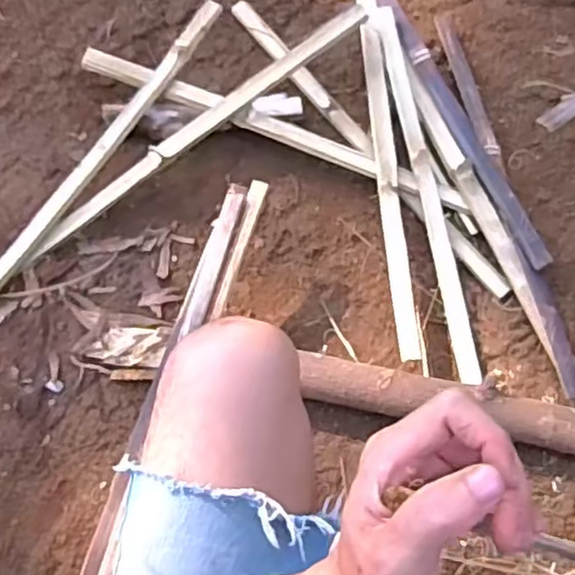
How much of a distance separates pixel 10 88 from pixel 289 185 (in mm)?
473

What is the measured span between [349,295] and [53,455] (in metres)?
0.448

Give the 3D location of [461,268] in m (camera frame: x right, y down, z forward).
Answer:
(0.257, -0.025, 0.967)

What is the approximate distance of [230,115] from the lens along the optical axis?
3.486ft

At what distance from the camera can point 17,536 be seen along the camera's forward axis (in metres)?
0.902

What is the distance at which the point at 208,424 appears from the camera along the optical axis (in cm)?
49.5

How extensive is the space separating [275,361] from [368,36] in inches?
29.72

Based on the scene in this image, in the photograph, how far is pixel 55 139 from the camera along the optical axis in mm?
1143

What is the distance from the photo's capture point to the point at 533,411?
80.8cm

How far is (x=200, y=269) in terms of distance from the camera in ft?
3.028

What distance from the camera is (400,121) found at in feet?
3.410

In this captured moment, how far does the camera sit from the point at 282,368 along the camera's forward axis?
0.529 meters

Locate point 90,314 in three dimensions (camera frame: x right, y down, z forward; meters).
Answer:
(-0.262, 0.045, 1.009)

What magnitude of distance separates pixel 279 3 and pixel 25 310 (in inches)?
24.92

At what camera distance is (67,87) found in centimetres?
118.3

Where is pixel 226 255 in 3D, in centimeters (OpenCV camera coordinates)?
(-7.1, -3.6, 92.2)
